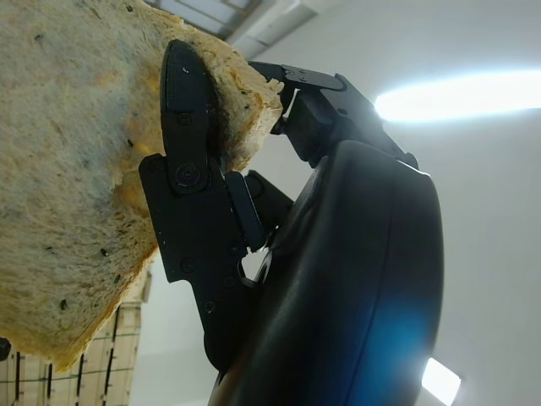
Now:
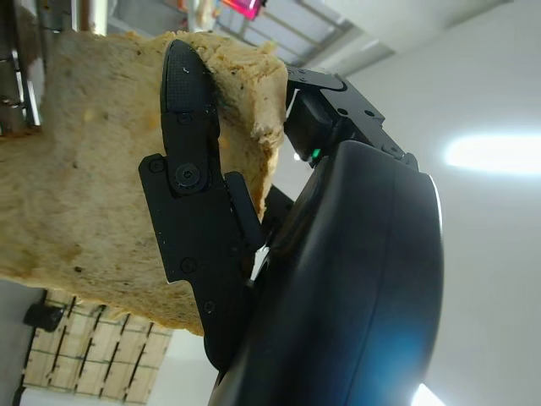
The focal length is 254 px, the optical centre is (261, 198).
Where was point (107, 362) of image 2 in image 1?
[76, 376]
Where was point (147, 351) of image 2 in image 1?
[117, 355]
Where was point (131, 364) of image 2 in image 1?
[102, 372]
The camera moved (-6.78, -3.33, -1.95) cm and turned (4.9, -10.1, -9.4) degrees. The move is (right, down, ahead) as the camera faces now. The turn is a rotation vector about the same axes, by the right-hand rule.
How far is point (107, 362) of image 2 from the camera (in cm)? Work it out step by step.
In image 1: (76, 376)
Lens distortion: small
Without the rotation = (76, 376) rotated by (-4.9, 10.1, 9.4) degrees = (104, 359)
Parallax in x = 104 - 107 = -3 px, too small to triangulate
Depth by eye ≈ 307.5 cm
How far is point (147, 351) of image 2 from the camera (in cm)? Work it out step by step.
In image 1: (117, 355)
Lens distortion: small
Without the rotation = (117, 355) rotated by (-4.9, 10.1, 9.4) degrees = (142, 349)
Parallax in x = 142 - 147 = -5 px, too small to triangulate
Depth by eye ≈ 310.1 cm
